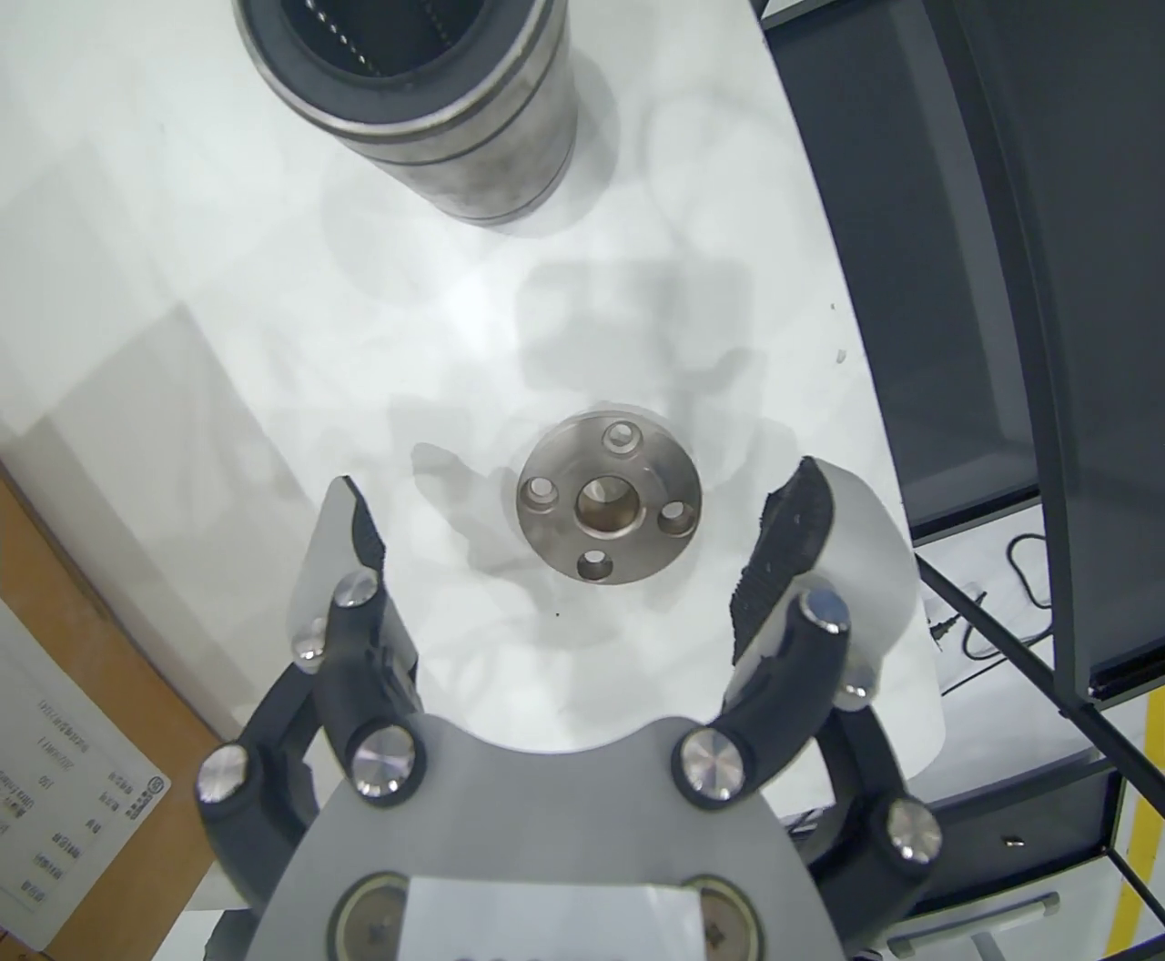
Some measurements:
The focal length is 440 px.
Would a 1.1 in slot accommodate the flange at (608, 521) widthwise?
nope
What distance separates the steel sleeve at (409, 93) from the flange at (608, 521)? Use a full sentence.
The steel sleeve at (409, 93) and the flange at (608, 521) sit about 4.4 in from each other.
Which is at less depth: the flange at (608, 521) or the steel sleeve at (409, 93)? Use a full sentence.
For the flange at (608, 521) versus the steel sleeve at (409, 93), closer to the camera is the steel sleeve.
